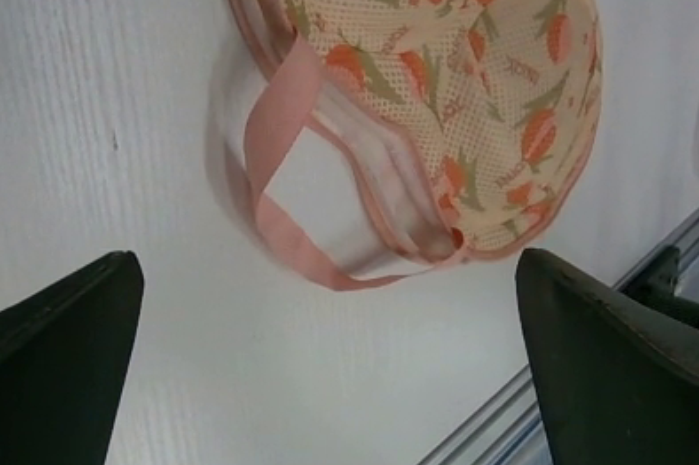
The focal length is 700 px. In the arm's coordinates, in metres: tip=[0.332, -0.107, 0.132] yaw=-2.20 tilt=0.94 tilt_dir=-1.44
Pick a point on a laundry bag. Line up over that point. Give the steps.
Laundry bag: at (412, 2)
Going straight down, the gripper lands at: (82, 170)
Offset right in the image ≈ 0.147 m
Offset up in the image ≈ 0.051 m
Image right, in the arm's axes = (cos(yaw), sin(yaw)) = (cos(-2.20), sin(-2.20)) = (-0.589, -0.808)
Image up, in the arm's axes = (-sin(yaw), cos(yaw)) = (0.808, -0.589)
Move = offset right × image right + offset up × image up = 0.147 × (-0.589, -0.808) + 0.051 × (0.808, -0.589) = (-0.045, -0.149) m
New position = tip + move = (0.332, -0.107) + (-0.045, -0.149) = (0.287, -0.256) m
Length of the move = √((-0.045)² + (-0.149)²) = 0.156 m
Lined up before moving (within 0.02 m)? 0.156 ≥ 0.02, so no
